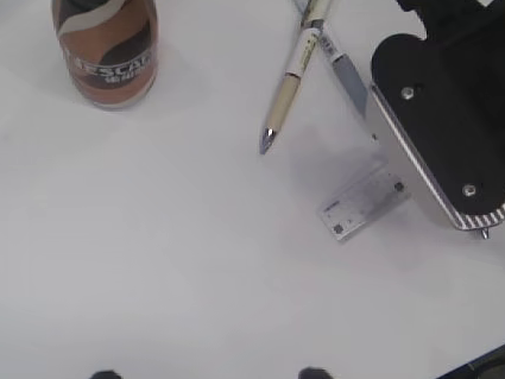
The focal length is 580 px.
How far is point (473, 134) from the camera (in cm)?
24.6
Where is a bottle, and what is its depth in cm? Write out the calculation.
Pixel: (105, 46)
Edges: (62, 51), (157, 51)
Span in pixels = 157 - 62 = 95 px
Actual span ≈ 5.4 cm
Distance = focal length * actual span / span in pixels = 580 * 5.4 / 95 = 33.0 cm
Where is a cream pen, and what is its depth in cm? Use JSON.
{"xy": [294, 76], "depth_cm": 39.2}
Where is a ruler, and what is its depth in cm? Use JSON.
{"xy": [365, 201], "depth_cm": 40.0}
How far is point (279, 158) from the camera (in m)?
0.400
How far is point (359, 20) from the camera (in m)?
0.415
